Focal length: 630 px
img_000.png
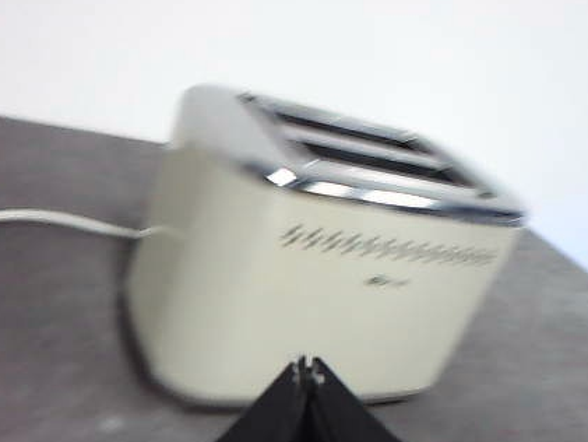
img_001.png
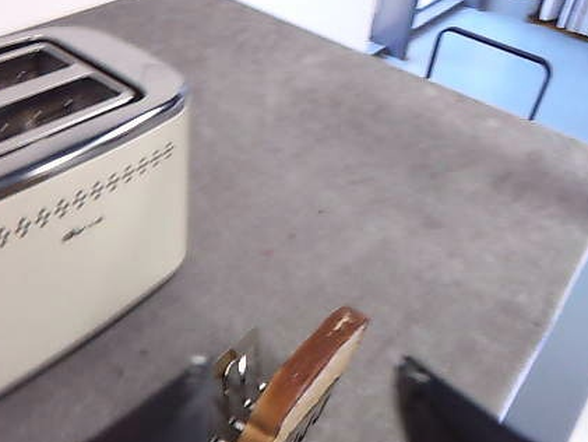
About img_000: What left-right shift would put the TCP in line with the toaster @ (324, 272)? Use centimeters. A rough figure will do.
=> Right 1 cm
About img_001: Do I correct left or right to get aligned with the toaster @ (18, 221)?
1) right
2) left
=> 2
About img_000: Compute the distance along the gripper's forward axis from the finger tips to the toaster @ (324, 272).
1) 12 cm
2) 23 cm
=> 2
